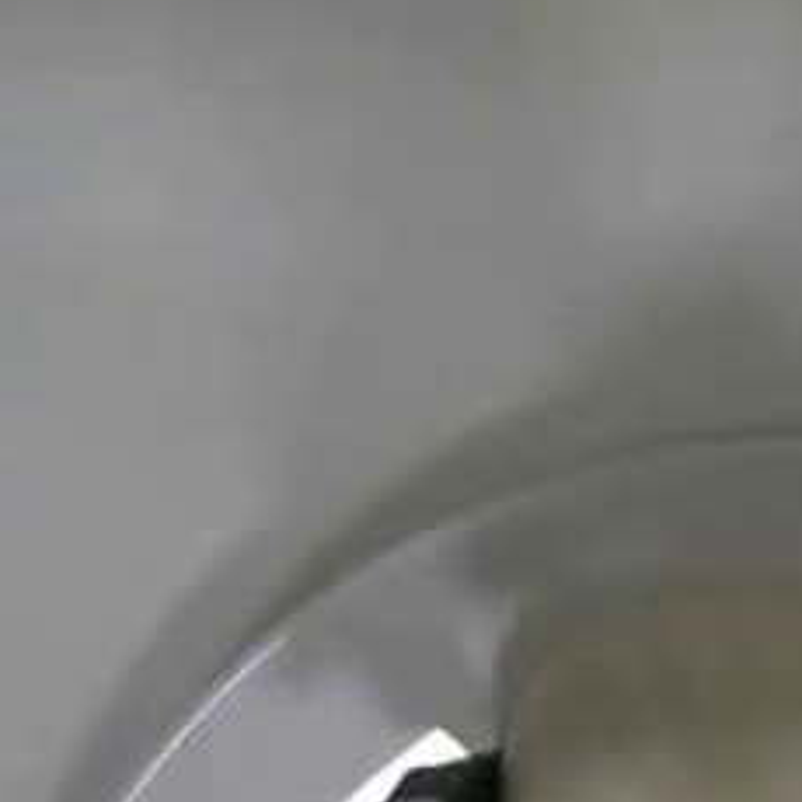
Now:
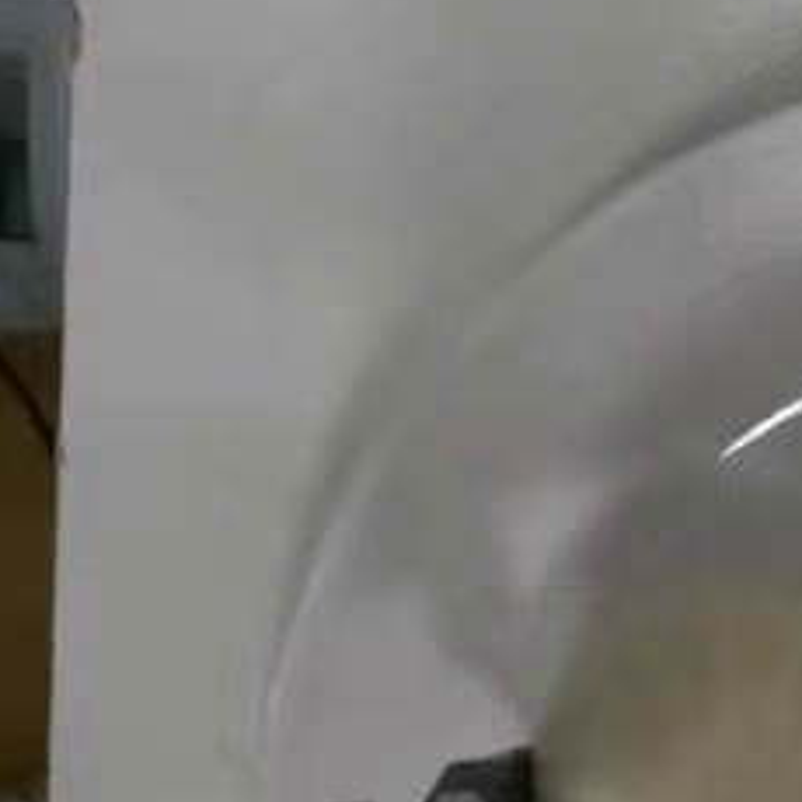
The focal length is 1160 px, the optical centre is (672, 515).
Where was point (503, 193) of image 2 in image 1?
[184, 602]
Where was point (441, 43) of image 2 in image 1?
[104, 461]
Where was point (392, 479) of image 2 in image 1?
out of view
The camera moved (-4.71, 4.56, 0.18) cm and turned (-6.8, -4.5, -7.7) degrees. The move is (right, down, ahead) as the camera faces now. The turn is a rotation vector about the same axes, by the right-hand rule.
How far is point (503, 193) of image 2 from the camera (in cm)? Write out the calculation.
In image 1: (184, 602)
Lens distortion: small
Corrected for the turn = (184, 602) rotated by (6.8, 4.5, 7.7) degrees = (289, 406)
Disparity in x = 289 − 503 = -214 px
Pixels from centre = 289 − 672 = -383 px
Depth = (focal length × move right − pixels from centre × move ahead) / disparity = (1160 × (-4.71) − (-383) × 0.18) / (-214) = (-5463.6 − (-68.94)) / (-214) = -5394.66 / (-214) = 25.2 cm
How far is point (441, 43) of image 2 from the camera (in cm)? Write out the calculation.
In image 1: (104, 461)
Lens distortion: small
Corrected for the turn = (104, 461) rotated by (6.8, 4.5, 7.7) degrees = (226, 257)
Disparity in x = 226 − 441 = -215 px
Pixels from centre = 226 − 672 = -446 px
Depth = (focal length × move right − pixels from centre × move ahead) / disparity = (1160 × (-4.71) − (-446) × 0.18) / (-215) = (-5463.6 − (-80.28)) / (-215) = -5383.32 / (-215) = 25.0 cm
